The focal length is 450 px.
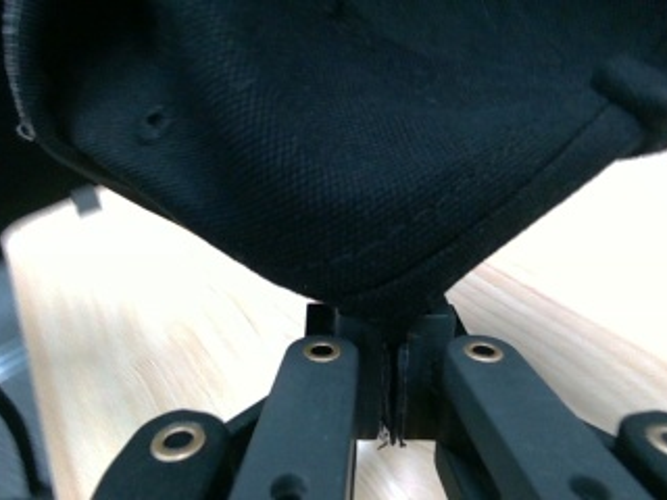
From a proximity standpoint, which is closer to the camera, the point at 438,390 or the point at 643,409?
the point at 438,390

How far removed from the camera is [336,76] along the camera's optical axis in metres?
0.08

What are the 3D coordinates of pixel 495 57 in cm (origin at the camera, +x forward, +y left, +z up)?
(8.1, -2.9, 3.5)

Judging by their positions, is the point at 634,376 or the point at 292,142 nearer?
the point at 292,142

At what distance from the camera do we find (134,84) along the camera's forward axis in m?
0.08

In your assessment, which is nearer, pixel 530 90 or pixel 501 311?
pixel 530 90

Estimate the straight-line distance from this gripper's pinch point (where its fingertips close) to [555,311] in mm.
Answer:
169

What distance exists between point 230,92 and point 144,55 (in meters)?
0.02

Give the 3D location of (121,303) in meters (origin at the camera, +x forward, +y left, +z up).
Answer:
(0.298, 0.139, -0.035)

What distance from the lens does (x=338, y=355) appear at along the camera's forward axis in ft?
0.24

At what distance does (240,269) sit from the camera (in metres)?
0.31

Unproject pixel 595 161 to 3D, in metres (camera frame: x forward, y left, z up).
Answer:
(0.073, -0.042, 0.014)

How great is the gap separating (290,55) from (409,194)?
31 mm

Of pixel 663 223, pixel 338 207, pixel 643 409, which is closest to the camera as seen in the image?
pixel 338 207

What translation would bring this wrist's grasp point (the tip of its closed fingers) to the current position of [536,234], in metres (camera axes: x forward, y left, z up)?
(0.176, -0.121, 0.016)

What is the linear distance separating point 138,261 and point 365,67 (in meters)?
0.29

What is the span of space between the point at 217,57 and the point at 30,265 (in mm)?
339

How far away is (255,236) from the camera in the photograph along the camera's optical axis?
7.5 centimetres

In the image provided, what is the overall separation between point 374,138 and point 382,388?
46mm

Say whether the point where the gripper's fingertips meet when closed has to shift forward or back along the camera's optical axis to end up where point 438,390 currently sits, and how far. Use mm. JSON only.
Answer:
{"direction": "back", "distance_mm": 30}

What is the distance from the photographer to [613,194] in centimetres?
30.6

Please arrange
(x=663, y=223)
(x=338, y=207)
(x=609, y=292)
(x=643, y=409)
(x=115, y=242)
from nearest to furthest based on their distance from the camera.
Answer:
(x=338, y=207) → (x=643, y=409) → (x=609, y=292) → (x=663, y=223) → (x=115, y=242)

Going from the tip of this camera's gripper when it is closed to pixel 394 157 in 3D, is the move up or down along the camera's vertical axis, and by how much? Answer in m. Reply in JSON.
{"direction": "up", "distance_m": 0.021}

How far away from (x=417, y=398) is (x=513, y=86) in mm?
59

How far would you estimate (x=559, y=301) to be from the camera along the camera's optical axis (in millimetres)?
245

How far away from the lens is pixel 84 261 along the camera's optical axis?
1.115 ft

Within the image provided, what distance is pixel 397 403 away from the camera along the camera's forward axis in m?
0.09
